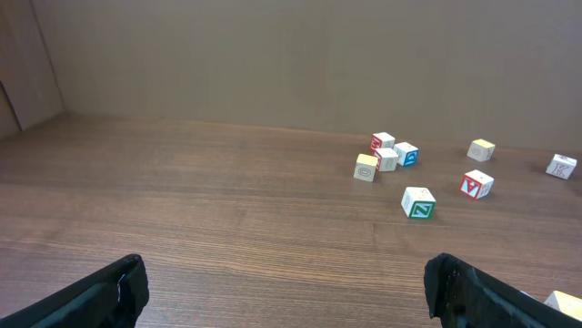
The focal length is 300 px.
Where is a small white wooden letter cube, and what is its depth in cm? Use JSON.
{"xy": [366, 162], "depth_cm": 45.7}
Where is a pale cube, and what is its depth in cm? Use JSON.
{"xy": [479, 153], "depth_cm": 54.6}
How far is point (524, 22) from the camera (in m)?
0.501
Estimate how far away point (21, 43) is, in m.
0.531
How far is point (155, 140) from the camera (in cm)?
53.7
